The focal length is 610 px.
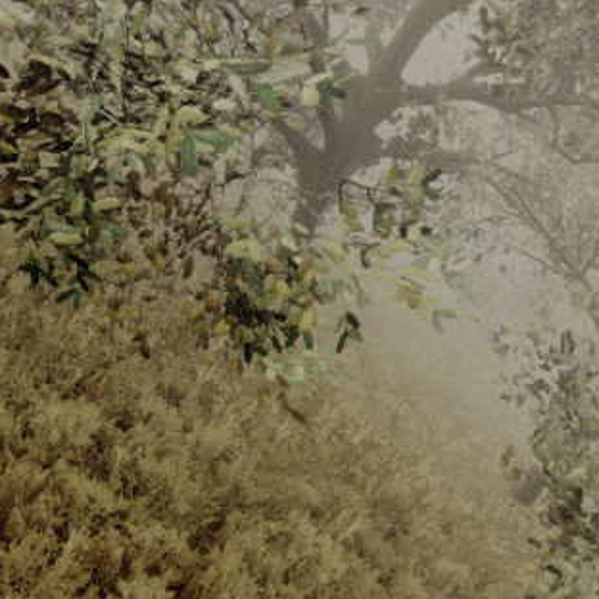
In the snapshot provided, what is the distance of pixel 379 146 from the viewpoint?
8.72 m

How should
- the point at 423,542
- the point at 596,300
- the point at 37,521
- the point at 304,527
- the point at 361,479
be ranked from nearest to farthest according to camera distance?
the point at 37,521
the point at 304,527
the point at 423,542
the point at 361,479
the point at 596,300

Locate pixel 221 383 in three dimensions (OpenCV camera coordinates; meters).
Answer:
(-0.92, 1.04, 7.34)

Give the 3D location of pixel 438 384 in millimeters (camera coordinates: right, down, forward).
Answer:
(3291, 2075, 14189)

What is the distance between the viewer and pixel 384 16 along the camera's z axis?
12.0 meters

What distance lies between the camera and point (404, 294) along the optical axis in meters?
4.18

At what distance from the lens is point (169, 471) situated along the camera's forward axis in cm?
571

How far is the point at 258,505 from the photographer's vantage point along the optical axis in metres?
6.00

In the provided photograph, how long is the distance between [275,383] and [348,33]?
5.61 metres

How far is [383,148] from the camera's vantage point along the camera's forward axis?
28.6ft

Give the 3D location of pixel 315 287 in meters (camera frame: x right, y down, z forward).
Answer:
(0.11, -0.06, 3.91)

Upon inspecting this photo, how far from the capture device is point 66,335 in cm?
643

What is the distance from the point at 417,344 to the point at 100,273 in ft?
41.7

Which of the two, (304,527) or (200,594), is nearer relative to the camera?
(200,594)

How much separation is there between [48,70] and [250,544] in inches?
158

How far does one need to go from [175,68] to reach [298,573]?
14.5 ft

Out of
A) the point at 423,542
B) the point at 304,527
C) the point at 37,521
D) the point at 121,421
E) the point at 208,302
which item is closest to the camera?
the point at 208,302

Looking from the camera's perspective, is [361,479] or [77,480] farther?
[361,479]

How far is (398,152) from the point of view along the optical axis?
8855 mm

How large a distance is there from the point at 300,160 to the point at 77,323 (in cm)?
376

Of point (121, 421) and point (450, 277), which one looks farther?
point (121, 421)

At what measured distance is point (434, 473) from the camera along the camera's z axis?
8.51 meters

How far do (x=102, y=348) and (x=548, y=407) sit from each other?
15.3 ft
